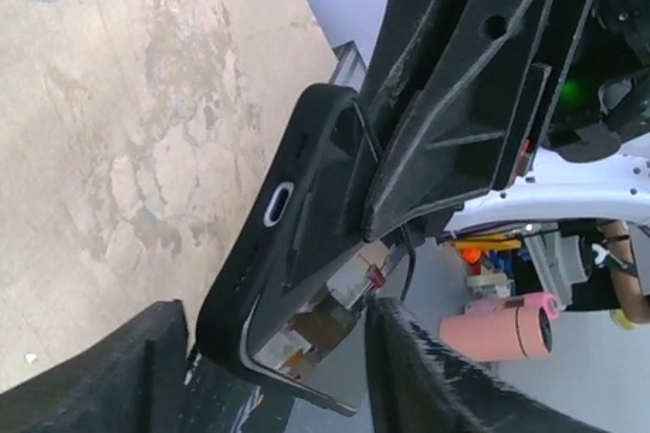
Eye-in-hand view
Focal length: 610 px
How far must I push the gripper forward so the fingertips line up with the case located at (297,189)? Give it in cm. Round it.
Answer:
3cm
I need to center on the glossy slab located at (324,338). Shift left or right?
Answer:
right
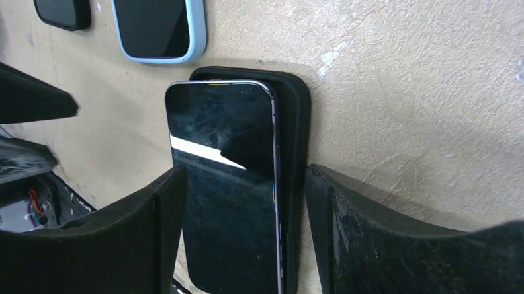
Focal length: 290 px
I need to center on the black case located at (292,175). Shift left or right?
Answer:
right
